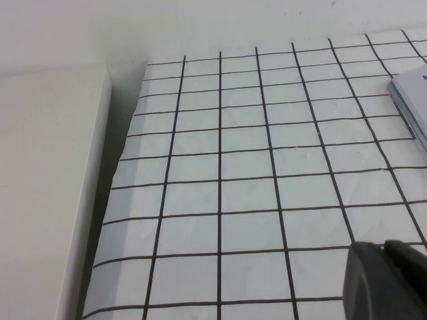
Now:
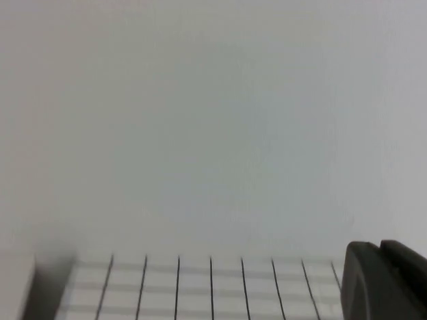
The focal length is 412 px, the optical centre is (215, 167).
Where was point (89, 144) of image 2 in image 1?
out of view
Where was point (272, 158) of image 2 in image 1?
out of view
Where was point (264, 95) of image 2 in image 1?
out of view
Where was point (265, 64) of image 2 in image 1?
out of view
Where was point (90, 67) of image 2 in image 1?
out of view
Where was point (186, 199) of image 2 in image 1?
out of view
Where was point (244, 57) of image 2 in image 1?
out of view
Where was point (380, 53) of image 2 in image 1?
out of view
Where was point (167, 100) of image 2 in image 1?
out of view
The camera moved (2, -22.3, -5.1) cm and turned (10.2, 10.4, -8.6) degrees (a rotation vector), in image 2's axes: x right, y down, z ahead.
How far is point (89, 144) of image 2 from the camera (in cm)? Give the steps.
Match in image 1: out of view, so can't triangulate
Depth by eye ≈ 54.9 cm
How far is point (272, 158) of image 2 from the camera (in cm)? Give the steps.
Match in image 1: out of view, so can't triangulate
Depth by eye ≈ 57.4 cm
